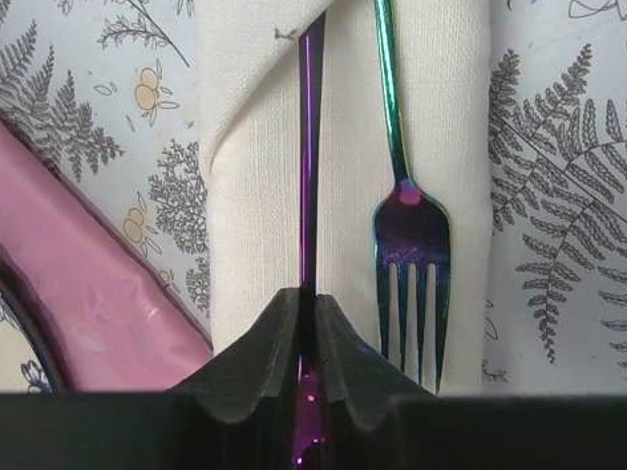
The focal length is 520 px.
**Question:** The spot at column 142, row 295 is how far from the camera (inches)? Use a full sentence.
**Answer:** The spot at column 142, row 295 sits 8.9 inches from the camera.

**Question:** The spot at column 555, row 124 is how far from the camera (inches)? Use a full sentence.
**Answer:** The spot at column 555, row 124 sits 5.8 inches from the camera.

**Question:** The spot at column 591, row 69 is how far from the camera (inches)? Use a full sentence.
**Answer:** The spot at column 591, row 69 sits 5.5 inches from the camera.

**Question:** The spot at column 40, row 206 is how far from the camera (inches)? Use a full sentence.
**Answer:** The spot at column 40, row 206 sits 9.2 inches from the camera.

